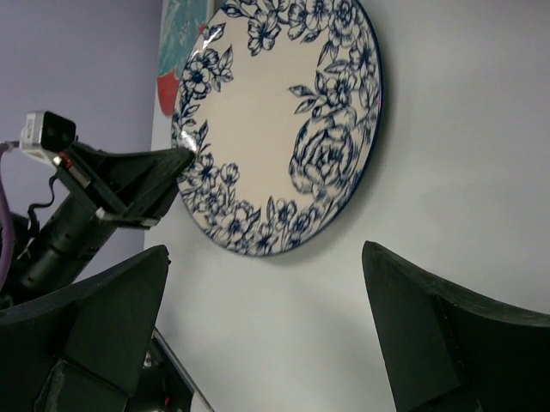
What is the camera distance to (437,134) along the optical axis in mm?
169

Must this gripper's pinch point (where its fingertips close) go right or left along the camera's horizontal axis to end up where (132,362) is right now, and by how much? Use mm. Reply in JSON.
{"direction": "left", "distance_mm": 43}

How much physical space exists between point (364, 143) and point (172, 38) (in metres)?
0.451

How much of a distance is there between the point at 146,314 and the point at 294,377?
175 mm

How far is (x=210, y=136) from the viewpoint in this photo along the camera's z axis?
0.329 meters

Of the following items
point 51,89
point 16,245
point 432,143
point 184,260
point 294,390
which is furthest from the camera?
point 51,89

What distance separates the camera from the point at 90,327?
0.287 feet

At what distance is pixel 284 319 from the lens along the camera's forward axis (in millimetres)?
273

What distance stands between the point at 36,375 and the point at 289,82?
25.4 centimetres

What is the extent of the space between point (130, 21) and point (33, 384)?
791mm

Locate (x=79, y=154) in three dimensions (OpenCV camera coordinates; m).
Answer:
(-0.183, -0.051, 0.313)

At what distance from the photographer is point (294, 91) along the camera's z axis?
269 mm

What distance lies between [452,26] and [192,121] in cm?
24.8

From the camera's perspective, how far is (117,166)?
1.053ft

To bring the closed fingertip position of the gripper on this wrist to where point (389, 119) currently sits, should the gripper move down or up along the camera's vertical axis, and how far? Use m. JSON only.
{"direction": "up", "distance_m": 0.070}

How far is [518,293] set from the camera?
13.8cm

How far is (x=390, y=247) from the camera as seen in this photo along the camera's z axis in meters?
0.192

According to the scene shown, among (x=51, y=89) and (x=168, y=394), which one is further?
(x=51, y=89)

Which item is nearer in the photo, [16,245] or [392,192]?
[392,192]

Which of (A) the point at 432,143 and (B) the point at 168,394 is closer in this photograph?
(A) the point at 432,143

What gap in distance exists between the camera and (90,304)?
88mm

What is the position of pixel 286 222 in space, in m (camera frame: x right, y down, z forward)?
(0.008, 0.011, 0.265)

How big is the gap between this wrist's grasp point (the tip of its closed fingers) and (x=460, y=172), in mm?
99

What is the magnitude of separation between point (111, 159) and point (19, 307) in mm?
264

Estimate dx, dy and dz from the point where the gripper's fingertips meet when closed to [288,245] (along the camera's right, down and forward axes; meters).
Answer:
(0.014, 0.008, 0.107)

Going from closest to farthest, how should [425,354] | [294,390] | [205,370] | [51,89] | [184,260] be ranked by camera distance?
[425,354] < [294,390] < [205,370] < [184,260] < [51,89]

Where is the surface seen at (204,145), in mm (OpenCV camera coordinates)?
(-70, -62, 333)
